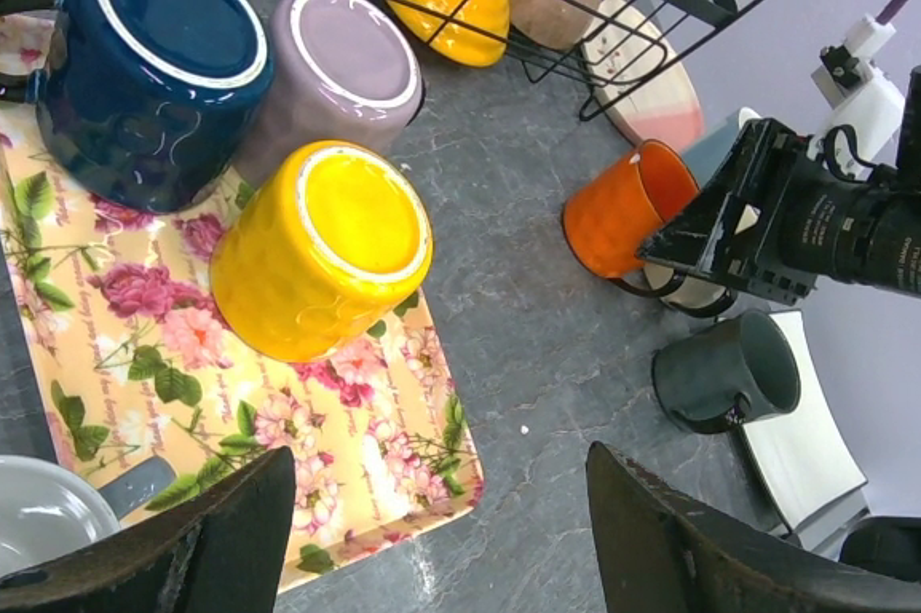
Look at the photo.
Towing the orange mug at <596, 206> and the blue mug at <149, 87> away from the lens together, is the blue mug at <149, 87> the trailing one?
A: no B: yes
B

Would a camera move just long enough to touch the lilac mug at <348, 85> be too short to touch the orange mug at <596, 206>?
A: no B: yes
B

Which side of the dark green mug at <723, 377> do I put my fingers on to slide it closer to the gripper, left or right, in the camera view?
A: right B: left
A

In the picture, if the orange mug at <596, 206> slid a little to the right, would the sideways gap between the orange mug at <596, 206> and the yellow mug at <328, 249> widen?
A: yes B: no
A

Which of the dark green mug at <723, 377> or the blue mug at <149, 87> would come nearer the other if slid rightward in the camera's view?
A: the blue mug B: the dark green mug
A

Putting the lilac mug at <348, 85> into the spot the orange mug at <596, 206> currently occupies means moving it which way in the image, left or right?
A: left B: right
B

